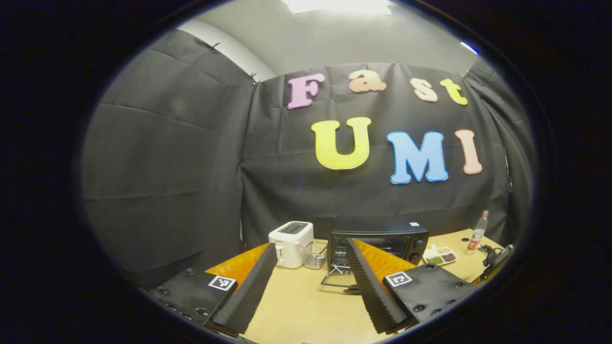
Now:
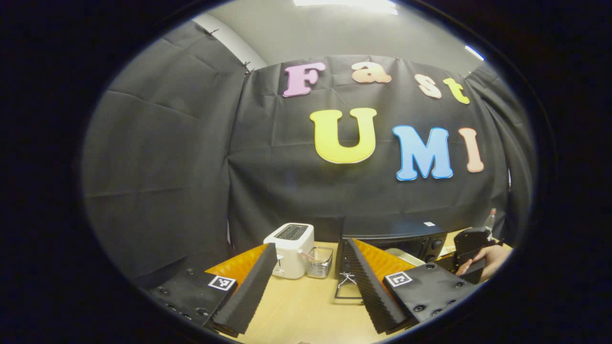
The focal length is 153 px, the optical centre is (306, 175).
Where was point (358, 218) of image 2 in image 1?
[352, 217]
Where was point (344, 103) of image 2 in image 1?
[342, 113]
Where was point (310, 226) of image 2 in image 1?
[309, 224]
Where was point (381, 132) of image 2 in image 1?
[376, 138]
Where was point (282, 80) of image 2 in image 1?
[286, 92]
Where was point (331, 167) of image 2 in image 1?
[330, 173]
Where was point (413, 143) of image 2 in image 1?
[407, 148]
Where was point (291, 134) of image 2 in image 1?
[295, 143]
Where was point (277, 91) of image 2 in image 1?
[282, 103]
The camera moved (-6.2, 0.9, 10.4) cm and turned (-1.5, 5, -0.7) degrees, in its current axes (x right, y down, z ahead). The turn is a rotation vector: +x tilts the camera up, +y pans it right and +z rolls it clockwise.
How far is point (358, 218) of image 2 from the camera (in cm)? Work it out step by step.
Match in image 1: (352, 217)
Lens distortion: too large to triangulate
Depth by eye ≈ 56.1 cm
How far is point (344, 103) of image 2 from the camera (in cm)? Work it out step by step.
Match in image 1: (342, 113)
Lens distortion: too large to triangulate
Depth by eye ≈ 76.1 cm
